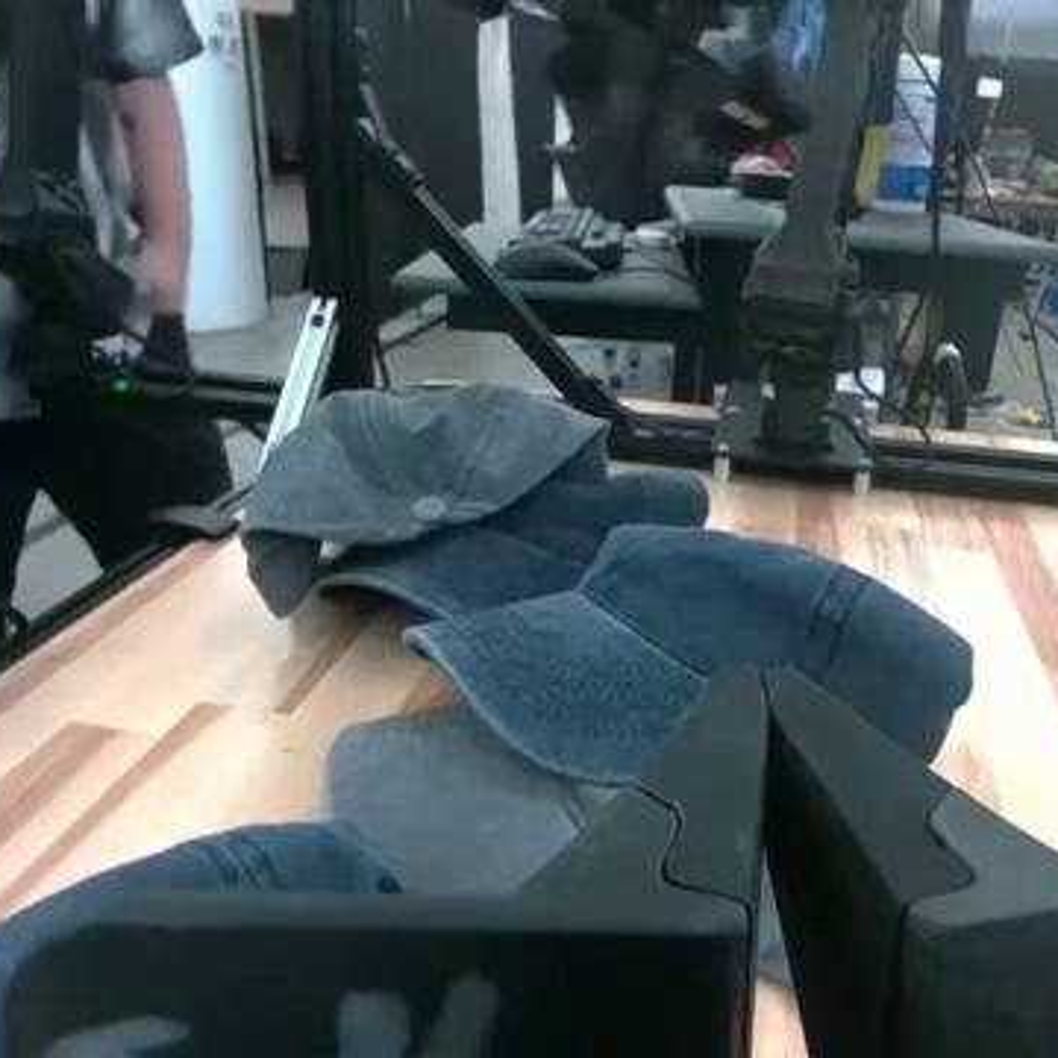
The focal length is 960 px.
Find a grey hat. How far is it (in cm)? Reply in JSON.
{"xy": [401, 465], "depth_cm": 51.0}
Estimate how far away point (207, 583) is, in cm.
53.0
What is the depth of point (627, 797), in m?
0.07
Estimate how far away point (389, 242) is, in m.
0.74
